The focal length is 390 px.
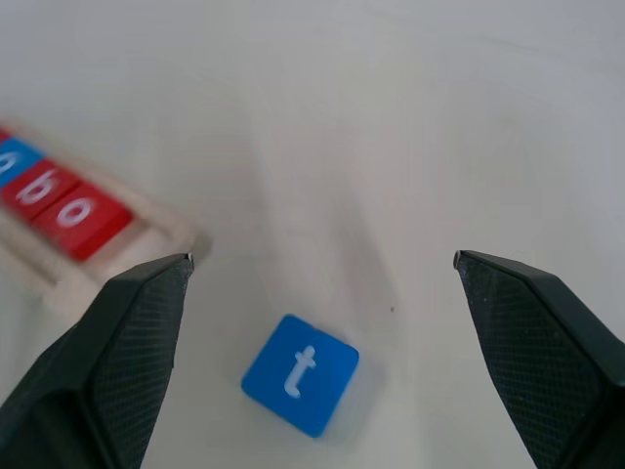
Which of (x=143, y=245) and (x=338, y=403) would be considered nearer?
(x=338, y=403)

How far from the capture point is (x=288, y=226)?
191 millimetres

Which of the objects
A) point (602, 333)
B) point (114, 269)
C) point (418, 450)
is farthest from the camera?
point (114, 269)

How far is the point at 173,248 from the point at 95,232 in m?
0.04

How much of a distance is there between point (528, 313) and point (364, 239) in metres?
0.11

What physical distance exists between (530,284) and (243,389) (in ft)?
0.34

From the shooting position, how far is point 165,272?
85 millimetres

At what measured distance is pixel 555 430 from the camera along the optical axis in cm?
6.5

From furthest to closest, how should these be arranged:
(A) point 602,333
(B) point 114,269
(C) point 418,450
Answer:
(B) point 114,269
(C) point 418,450
(A) point 602,333

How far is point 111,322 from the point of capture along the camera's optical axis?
0.211 ft

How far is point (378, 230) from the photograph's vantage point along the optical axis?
185 millimetres

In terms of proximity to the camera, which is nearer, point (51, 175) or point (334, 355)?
point (334, 355)

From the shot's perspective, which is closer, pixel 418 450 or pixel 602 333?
pixel 602 333

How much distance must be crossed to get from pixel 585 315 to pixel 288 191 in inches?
6.09

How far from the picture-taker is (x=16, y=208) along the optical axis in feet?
0.62

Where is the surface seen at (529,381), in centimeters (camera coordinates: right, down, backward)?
(4.1, 2.7, -7.1)

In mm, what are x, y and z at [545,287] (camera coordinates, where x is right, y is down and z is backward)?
(45, 10, -72)

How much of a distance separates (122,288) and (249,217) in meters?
0.13

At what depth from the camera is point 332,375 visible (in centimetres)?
13.9

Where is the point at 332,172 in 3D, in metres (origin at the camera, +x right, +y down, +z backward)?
(0.014, -0.034, -0.210)

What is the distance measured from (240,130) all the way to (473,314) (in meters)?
0.18

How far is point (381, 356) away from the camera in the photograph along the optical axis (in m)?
0.15

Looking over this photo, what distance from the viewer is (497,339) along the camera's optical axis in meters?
0.08
